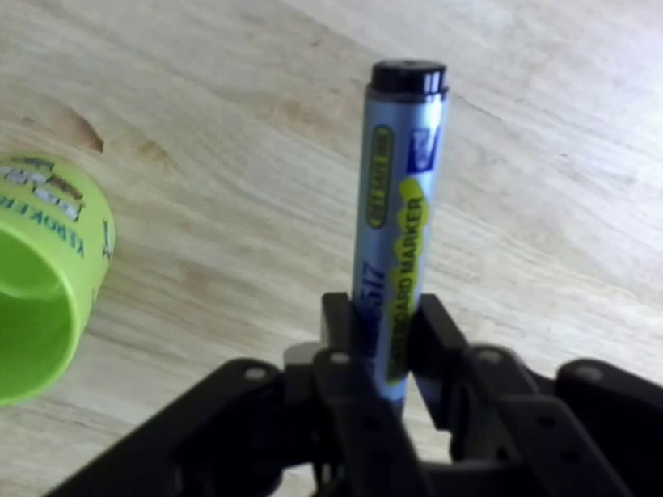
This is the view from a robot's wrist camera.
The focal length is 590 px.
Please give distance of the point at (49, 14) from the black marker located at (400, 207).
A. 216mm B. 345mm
A.
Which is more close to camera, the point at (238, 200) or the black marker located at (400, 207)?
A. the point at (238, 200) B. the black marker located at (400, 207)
B.
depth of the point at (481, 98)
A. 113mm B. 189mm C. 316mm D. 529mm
C.
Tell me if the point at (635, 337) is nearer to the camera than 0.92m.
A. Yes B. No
A.
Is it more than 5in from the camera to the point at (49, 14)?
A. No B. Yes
B.
